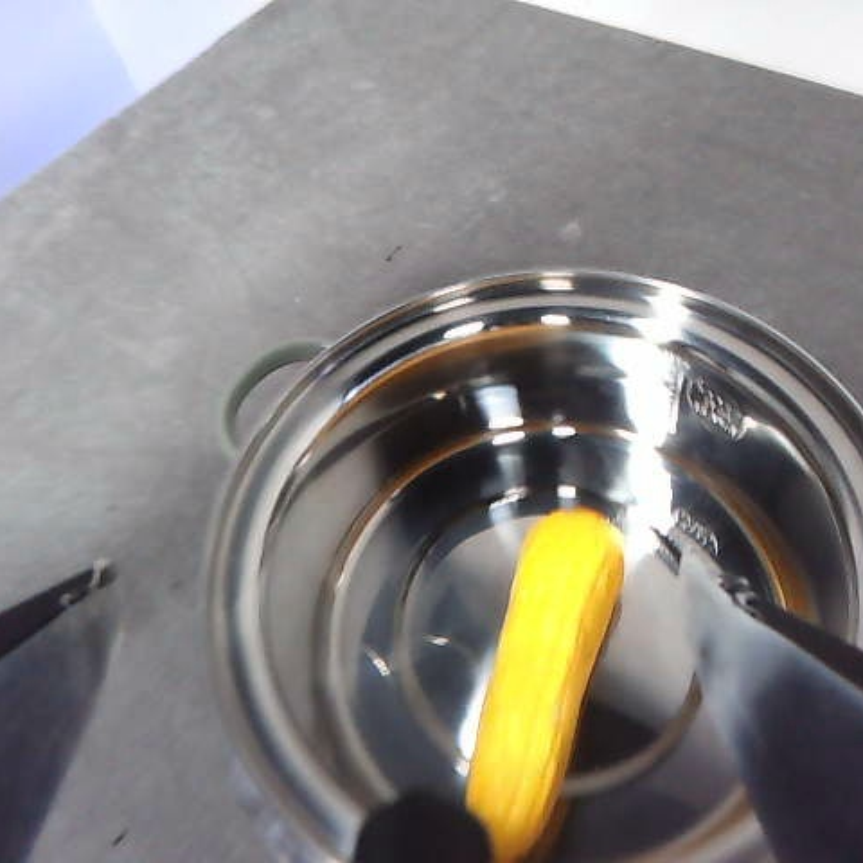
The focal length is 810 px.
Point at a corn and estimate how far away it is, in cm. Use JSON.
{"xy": [567, 576], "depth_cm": 30.6}
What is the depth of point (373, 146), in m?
0.62
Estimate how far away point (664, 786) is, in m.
0.31
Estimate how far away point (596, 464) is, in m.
0.36
